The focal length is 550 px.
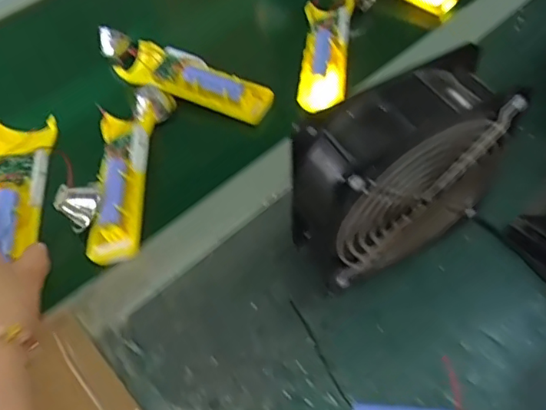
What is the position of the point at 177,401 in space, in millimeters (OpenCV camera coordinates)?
(-66, 136, 385)

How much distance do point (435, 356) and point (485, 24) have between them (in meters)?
0.379

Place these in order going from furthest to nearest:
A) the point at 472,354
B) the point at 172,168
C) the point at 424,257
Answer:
the point at 172,168 → the point at 424,257 → the point at 472,354

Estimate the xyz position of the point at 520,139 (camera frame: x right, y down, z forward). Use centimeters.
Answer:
(21.9, -5.8, 49.9)

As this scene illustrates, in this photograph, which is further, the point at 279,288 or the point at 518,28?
the point at 518,28

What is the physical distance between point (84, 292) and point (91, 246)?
38mm

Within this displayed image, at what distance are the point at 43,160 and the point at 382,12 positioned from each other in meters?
0.413

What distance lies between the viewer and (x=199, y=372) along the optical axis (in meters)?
0.397

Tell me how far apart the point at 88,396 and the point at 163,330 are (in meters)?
0.068

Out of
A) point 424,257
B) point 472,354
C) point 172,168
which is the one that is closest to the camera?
point 472,354

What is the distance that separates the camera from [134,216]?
45.4cm

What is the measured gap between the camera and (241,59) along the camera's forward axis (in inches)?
39.21

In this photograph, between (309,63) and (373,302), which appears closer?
(373,302)

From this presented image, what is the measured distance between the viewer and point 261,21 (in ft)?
3.000

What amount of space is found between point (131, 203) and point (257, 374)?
6.82 inches

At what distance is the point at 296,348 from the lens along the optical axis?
1.324 ft

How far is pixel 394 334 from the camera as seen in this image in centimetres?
40.5

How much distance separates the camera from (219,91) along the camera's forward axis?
0.521m

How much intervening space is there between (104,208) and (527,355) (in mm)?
335

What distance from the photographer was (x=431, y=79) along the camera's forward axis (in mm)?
355

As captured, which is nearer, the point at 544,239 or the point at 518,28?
the point at 544,239

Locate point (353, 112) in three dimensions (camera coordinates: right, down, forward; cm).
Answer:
(4.9, -5.7, 33.9)

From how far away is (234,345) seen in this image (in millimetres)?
407
